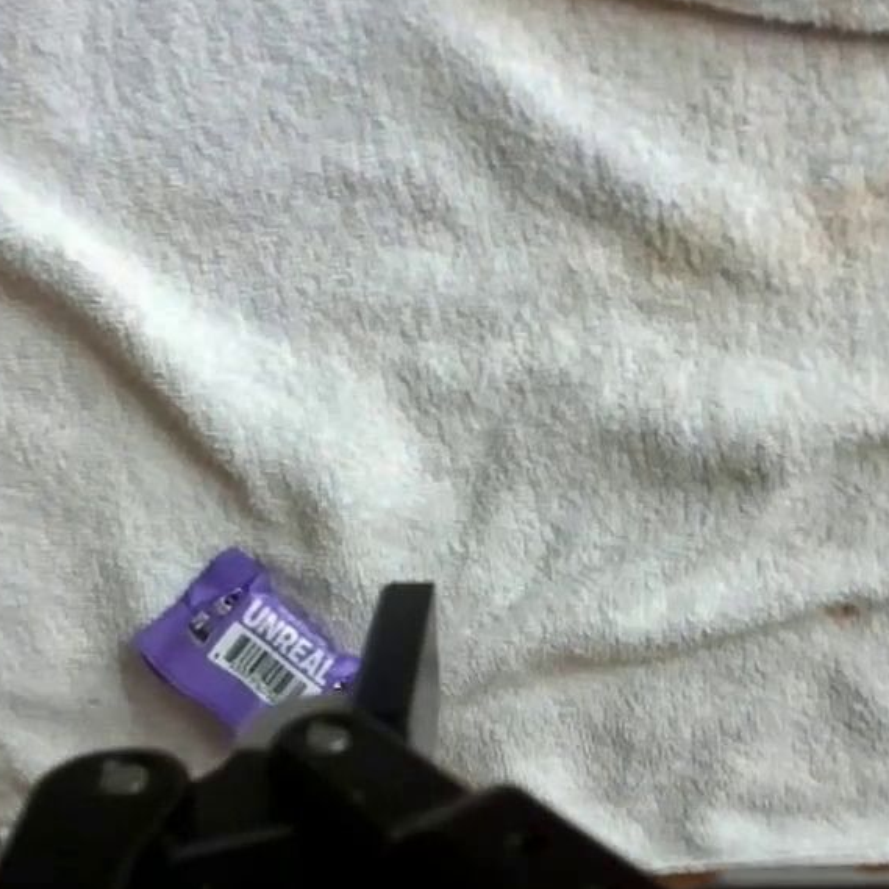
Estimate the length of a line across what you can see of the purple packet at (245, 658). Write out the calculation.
Actual size ≈ 4.1 cm
Edges: (200, 706), (295, 607)
Apparent size = sqrt((295 - 200)^2 + (706 - 607)^2) = 137 px
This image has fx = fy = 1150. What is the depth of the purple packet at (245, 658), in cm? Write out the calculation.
Depth = focal length * actual size / apparent size = 1150 * 4.1 / 137 = 34.4 cm
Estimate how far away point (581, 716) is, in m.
0.366
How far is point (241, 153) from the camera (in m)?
0.316
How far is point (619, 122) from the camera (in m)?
0.307
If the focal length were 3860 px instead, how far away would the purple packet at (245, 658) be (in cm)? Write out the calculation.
Depth = focal length * actual size / apparent size = 3860 * 4.1 / 137 = 115.5 cm
